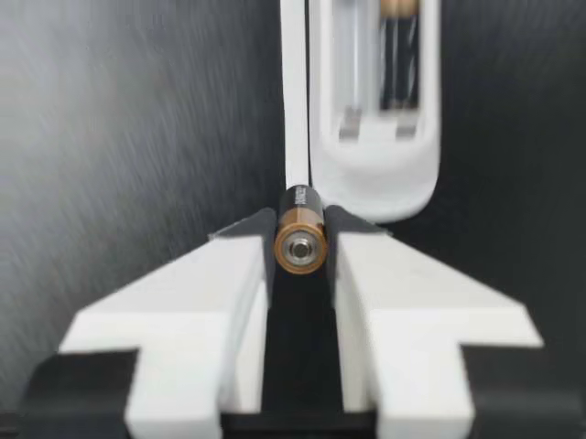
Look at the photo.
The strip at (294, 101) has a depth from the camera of 218 millimetres.
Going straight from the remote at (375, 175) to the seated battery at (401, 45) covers 44 millimetres.
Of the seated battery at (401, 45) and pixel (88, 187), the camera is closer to the seated battery at (401, 45).
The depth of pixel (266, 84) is 218 millimetres.
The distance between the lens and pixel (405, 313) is 66 millimetres.
